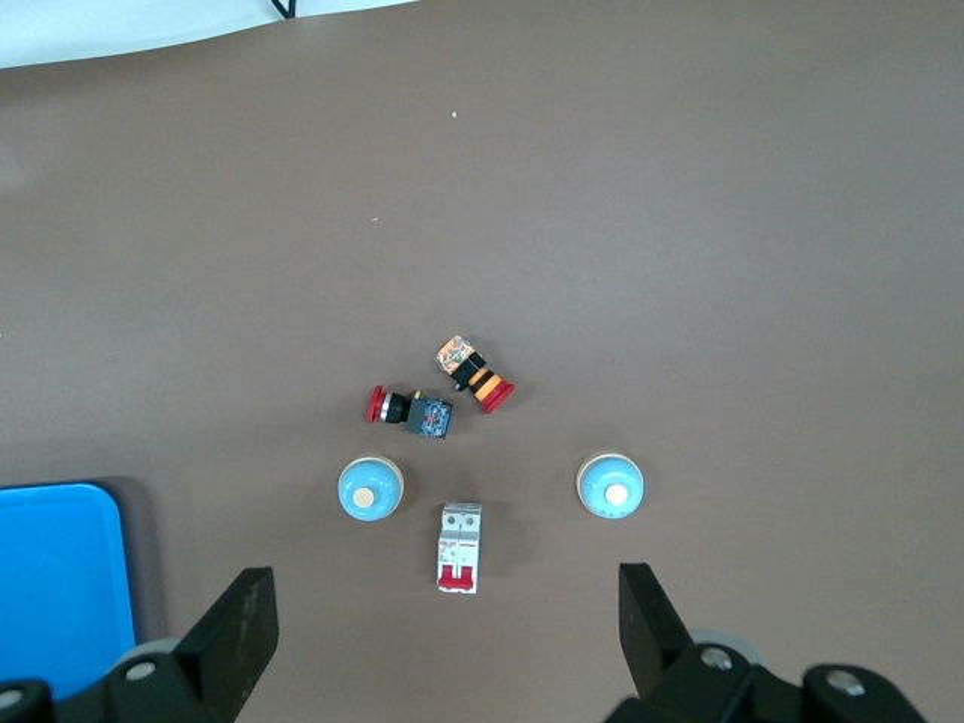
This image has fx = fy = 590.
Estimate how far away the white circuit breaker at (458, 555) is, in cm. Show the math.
Actual size ≈ 8.0 cm
Edge pixels: (456, 592), (461, 504)
Size in the image = √((461 - 456)² + (592 - 504)²) = 88 px
Distance = focal length · actual size / size in the image = 590 · 8.0 / 88 = 53.6 cm
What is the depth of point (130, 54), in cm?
57.5
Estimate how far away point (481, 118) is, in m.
0.566
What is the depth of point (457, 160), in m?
0.569
